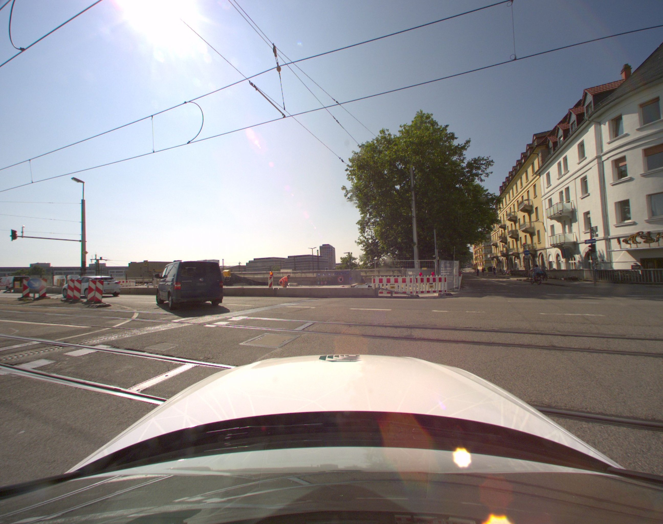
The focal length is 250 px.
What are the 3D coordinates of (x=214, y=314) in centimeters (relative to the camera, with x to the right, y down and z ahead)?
(-421, 182, 856)

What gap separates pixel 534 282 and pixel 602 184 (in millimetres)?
9928

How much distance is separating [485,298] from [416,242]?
10885 millimetres

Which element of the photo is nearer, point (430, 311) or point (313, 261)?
point (430, 311)

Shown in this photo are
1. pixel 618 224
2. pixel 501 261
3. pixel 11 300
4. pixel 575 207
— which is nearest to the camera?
pixel 11 300

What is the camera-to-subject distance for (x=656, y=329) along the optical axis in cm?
518

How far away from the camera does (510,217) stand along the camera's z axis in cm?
4901

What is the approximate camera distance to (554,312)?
7503 mm

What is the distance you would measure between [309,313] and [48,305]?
13454 mm

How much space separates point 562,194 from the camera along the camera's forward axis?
29.0 meters

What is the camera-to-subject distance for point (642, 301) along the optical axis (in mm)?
9463

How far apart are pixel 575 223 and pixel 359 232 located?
22.8m

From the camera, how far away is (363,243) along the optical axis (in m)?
28.5

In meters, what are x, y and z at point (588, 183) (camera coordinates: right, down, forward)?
(23.64, -7.08, 23.22)

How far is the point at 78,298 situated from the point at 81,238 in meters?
20.2

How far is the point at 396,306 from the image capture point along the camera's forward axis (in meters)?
9.39

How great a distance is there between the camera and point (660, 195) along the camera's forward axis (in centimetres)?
1808

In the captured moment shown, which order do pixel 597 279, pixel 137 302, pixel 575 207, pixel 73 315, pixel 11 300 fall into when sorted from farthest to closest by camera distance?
pixel 575 207
pixel 597 279
pixel 11 300
pixel 137 302
pixel 73 315

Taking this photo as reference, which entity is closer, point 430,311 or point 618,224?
point 430,311

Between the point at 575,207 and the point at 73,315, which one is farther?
the point at 575,207

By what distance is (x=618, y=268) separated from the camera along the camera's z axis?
20366 mm

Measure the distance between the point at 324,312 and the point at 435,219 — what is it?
52.1 feet

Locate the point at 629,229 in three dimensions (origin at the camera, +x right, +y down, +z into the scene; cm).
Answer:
(2292, -237, 1940)
